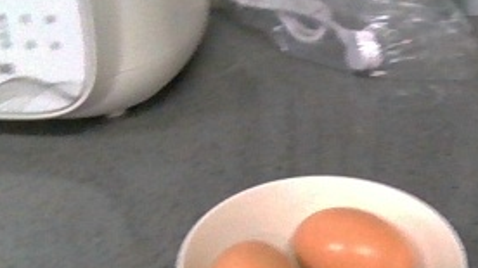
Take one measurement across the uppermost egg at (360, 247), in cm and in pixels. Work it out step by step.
True span ≈ 5.2 cm
Edge pixels: (295, 250), (409, 245)
Apparent span = sqrt((409 - 295)^2 + (250 - 245)^2) = 114 px
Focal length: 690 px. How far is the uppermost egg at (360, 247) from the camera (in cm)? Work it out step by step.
Distance from the camera = focal length * true span / apparent span = 690 * 5.2 / 114 = 31.5 cm
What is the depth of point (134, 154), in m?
0.451
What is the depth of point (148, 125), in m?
0.486
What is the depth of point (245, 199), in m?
0.323
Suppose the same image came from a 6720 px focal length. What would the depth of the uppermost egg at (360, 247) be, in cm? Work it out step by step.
Distance from the camera = focal length * true span / apparent span = 6720 * 5.2 / 114 = 306.5 cm
